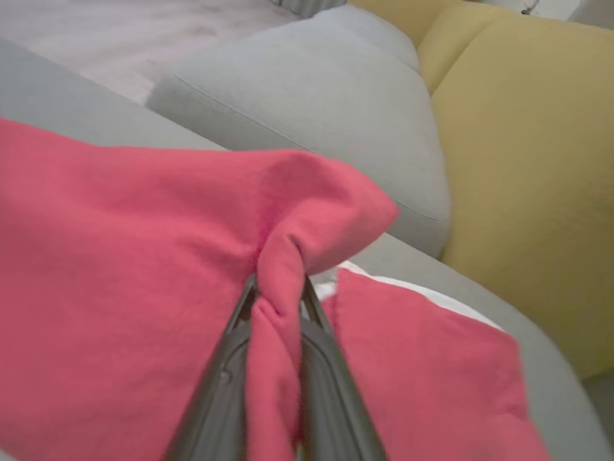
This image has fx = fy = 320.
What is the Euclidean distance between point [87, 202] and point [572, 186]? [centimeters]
around 53.2 centimetres

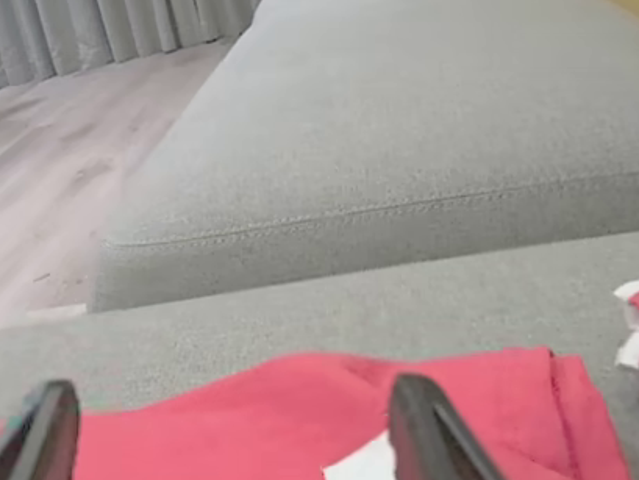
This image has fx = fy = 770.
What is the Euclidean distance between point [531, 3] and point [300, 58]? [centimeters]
around 28.8 centimetres

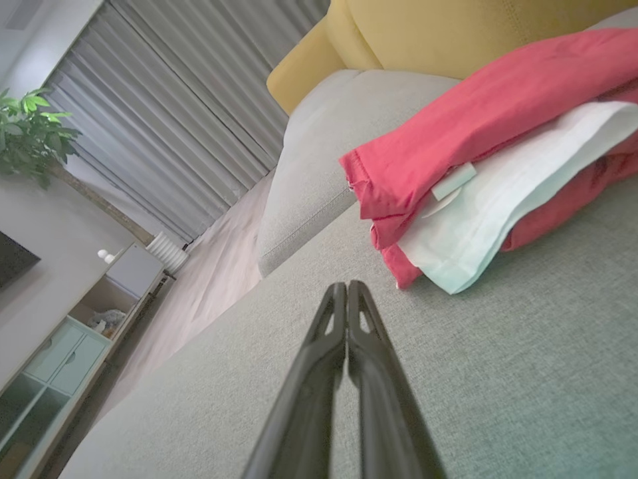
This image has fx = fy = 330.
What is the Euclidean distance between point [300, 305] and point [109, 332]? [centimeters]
around 269.3 centimetres

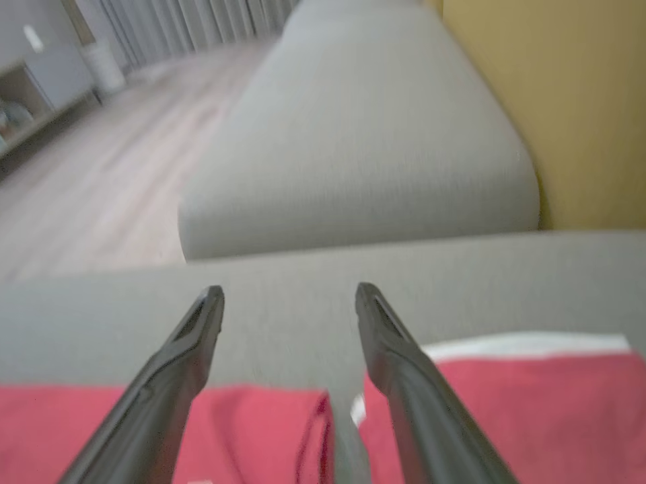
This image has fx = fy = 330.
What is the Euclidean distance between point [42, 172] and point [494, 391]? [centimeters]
around 238.4 centimetres

